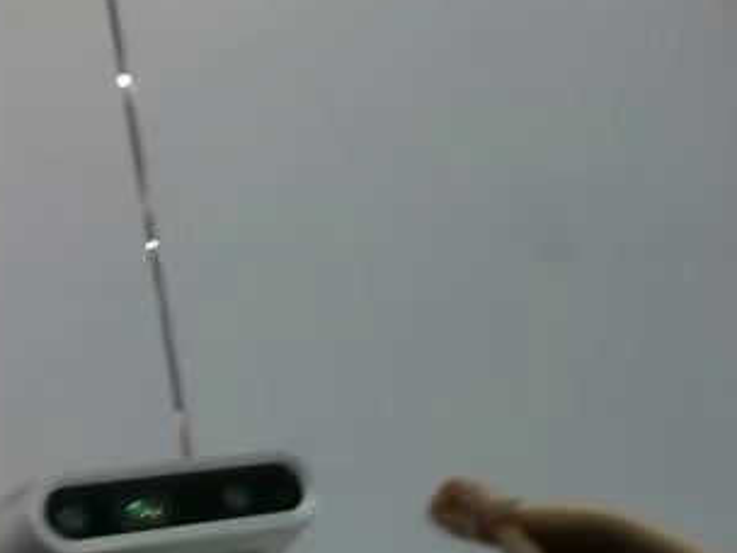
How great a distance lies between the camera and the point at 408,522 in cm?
82.1

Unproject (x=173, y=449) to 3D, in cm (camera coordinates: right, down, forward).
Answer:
(-10.4, 9.3, 79.1)

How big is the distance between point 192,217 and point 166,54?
90mm

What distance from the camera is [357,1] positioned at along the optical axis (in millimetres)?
863

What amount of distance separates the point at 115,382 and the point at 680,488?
1.107ft

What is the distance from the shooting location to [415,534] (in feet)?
2.693

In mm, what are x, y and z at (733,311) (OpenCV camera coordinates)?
(225, 21, 891)

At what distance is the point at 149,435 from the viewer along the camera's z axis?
31.09 inches

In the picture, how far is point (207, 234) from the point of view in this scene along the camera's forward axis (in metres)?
0.816

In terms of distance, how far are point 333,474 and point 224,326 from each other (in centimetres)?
10.1

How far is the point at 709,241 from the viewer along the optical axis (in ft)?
2.935

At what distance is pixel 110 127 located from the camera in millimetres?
811

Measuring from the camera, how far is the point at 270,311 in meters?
0.818

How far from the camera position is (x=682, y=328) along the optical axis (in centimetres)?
88.2

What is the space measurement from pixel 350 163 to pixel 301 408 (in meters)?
0.143

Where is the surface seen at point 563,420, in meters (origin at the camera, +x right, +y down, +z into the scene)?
(0.115, 0.085, 0.854)

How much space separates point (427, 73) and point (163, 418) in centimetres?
25.3
